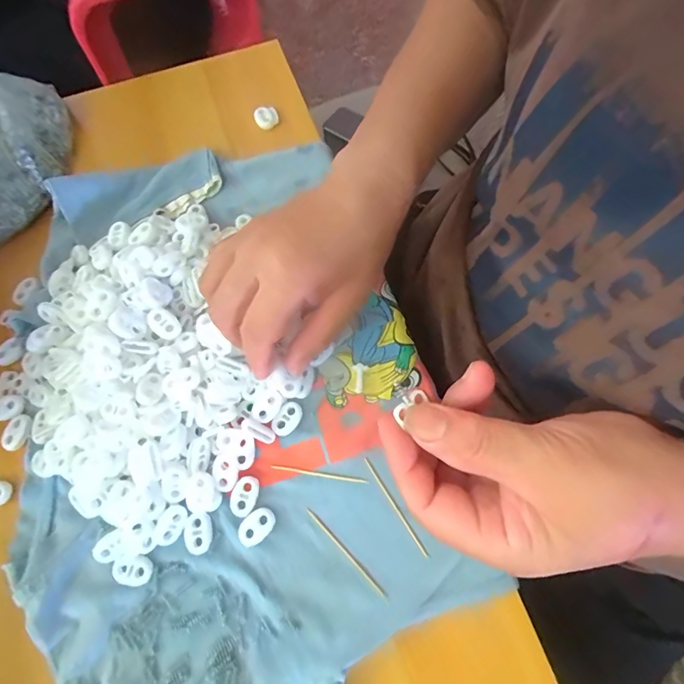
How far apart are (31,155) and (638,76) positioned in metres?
0.380

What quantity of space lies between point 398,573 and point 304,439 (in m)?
0.092

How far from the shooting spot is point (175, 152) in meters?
0.442

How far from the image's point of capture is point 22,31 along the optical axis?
616 millimetres

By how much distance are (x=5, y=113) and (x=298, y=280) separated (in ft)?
0.872

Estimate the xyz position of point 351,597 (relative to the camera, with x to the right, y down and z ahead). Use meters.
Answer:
(0.005, 0.141, 0.231)

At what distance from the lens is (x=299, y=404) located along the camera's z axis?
0.263 meters

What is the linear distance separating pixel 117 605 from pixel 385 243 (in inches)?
9.86

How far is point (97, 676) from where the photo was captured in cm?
22.1

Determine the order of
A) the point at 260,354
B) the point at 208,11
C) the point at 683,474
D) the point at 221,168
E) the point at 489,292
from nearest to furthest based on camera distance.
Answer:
the point at 683,474
the point at 260,354
the point at 489,292
the point at 221,168
the point at 208,11

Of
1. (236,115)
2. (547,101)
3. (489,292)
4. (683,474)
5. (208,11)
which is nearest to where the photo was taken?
(683,474)

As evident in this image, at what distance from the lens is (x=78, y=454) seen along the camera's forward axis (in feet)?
0.802

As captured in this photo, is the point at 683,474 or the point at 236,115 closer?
the point at 683,474

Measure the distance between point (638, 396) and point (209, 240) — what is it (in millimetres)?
270

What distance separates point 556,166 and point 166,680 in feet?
1.050

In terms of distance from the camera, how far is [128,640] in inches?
8.89

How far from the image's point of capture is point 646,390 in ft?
0.589

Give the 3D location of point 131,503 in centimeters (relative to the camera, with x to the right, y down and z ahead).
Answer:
(-12.1, 9.2, 23.7)

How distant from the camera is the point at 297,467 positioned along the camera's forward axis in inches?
9.97

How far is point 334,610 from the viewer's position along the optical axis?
22.7 cm

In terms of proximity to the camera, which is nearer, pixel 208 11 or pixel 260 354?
pixel 260 354

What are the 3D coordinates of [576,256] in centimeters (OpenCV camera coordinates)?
(11.2, -4.1, 19.8)

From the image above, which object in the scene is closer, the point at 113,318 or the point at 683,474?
the point at 683,474
